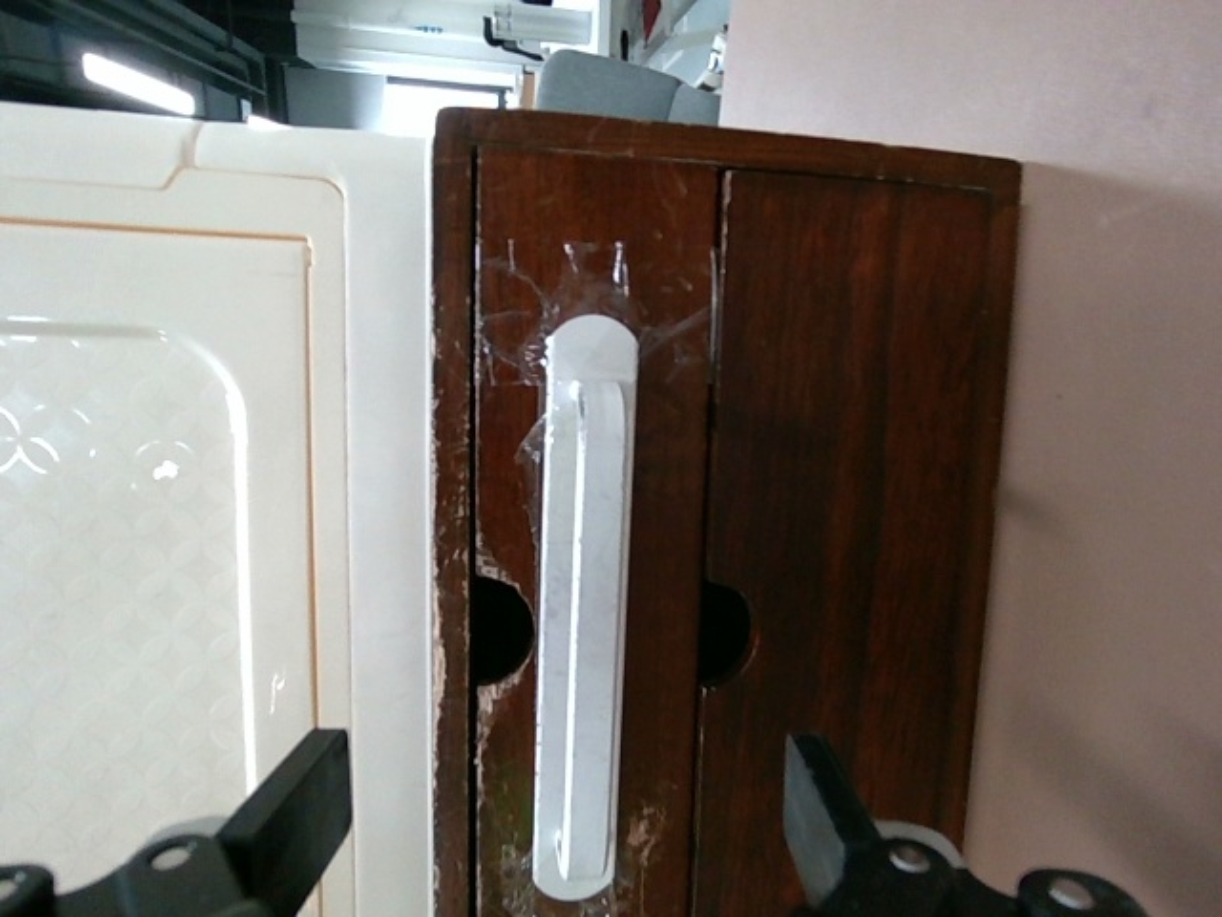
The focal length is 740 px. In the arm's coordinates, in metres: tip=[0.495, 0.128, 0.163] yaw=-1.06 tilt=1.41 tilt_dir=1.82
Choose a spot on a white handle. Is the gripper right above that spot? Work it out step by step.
White handle: at (592, 348)
Spot straight below the gripper: right of the picture
Offset right in the picture ≈ -0.070 m
Offset up in the picture ≈ 0.099 m
Picture right, in the arm's axes = (cos(yaw), sin(yaw)) = (cos(-1.06), sin(-1.06)) = (0.489, -0.872)
Picture up, in the arm's axes = (-sin(yaw), cos(yaw)) = (0.872, 0.489)
Move = offset right × picture right + offset up × picture up = -0.070 × (0.489, -0.872) + 0.099 × (0.872, 0.489) = (0.052, 0.109) m
Goal = tip + move = (0.495, 0.128) + (0.052, 0.109) = (0.547, 0.237) m
Length of the move = √(0.052² + 0.109²) = 0.121 m
Lined up (within 0.02 m)? 0.121 ≥ 0.02, so no
